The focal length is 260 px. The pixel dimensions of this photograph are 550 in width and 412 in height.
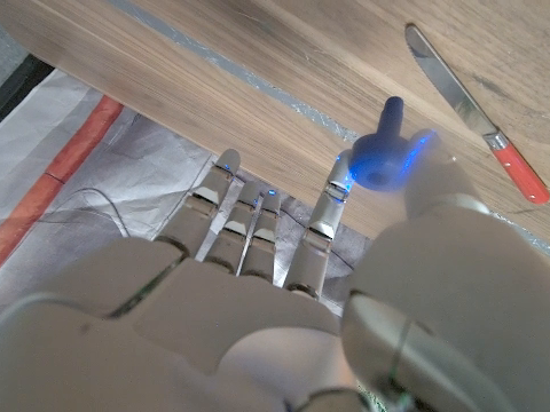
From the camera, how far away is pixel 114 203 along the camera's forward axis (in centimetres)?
47.2

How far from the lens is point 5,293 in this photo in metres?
0.408

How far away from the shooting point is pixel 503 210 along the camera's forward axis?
290 millimetres

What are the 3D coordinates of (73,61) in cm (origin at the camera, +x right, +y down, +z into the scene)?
(-32.6, -21.7, 42.7)

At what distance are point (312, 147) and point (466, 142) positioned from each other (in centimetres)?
16.9

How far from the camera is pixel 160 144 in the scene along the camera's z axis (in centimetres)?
51.0

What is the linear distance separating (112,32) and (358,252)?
20.74 inches

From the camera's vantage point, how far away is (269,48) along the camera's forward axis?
0.239m

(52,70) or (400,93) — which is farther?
(52,70)

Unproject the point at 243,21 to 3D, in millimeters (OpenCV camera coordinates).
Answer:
(-27, -147, 226)

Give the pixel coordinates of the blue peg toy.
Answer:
(386, 153)

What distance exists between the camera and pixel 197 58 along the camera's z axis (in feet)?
0.960

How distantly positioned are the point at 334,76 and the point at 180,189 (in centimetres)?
36.2

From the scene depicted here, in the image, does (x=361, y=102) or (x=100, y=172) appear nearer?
(x=361, y=102)

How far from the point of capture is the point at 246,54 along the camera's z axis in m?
0.256

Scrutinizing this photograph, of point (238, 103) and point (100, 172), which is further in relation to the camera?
point (100, 172)

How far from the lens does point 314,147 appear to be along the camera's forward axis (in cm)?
34.4

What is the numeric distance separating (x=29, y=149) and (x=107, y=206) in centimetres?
15.5
